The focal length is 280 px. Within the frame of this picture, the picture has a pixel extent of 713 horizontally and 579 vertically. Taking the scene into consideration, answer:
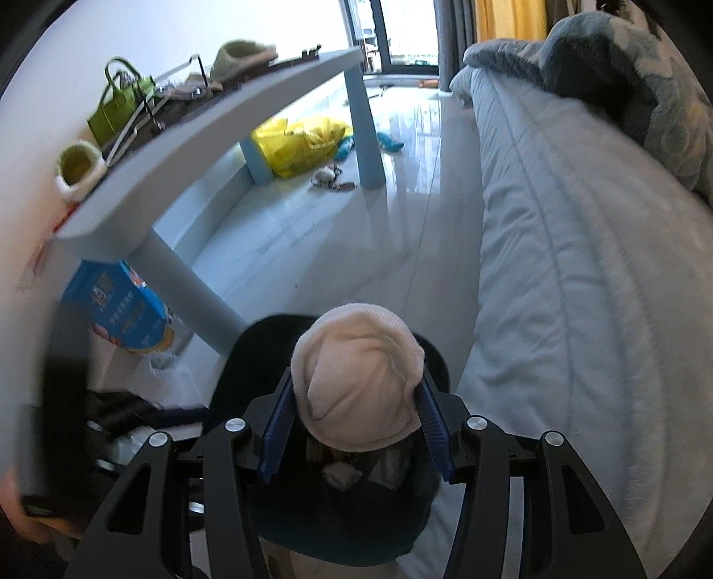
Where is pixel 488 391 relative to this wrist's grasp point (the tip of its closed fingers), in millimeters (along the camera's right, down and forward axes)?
(97, 31, 49)

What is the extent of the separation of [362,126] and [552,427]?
2.629ft

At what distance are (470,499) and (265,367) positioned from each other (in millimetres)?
296

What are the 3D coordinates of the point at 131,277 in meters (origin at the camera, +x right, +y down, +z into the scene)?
(-0.487, -0.050, 0.446)

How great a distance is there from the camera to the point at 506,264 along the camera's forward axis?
21.9cm

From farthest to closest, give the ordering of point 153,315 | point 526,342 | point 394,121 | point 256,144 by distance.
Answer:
point 394,121
point 256,144
point 153,315
point 526,342

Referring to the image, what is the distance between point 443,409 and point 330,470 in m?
0.393

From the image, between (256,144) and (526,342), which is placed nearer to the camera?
(526,342)

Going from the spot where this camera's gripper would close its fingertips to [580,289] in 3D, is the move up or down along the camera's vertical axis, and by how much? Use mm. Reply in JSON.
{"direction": "up", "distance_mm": 42}

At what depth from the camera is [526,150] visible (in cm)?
21.3

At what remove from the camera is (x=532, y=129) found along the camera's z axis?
19.4cm

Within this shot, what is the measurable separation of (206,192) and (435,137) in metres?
0.931

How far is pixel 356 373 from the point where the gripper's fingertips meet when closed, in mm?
34

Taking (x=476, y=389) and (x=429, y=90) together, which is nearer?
(x=476, y=389)

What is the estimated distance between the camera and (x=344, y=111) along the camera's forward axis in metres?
1.286

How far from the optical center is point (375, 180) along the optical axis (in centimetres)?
81.3

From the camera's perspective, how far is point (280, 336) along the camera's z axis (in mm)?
292

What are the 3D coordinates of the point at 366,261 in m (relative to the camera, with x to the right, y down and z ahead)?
(0.028, -0.096, 0.669)

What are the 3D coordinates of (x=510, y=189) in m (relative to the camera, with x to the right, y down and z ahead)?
(0.166, -0.119, 0.242)

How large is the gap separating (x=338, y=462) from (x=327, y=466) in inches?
0.86

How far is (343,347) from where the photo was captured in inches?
3.93

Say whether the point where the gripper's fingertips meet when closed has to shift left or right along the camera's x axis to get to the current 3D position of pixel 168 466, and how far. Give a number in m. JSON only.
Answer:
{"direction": "left", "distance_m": 0.052}

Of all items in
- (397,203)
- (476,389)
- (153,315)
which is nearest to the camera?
(476,389)

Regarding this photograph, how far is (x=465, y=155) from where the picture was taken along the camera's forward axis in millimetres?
876

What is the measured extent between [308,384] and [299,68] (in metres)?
0.492

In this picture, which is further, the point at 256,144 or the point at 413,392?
the point at 256,144

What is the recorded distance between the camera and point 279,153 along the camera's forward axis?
34.97 inches
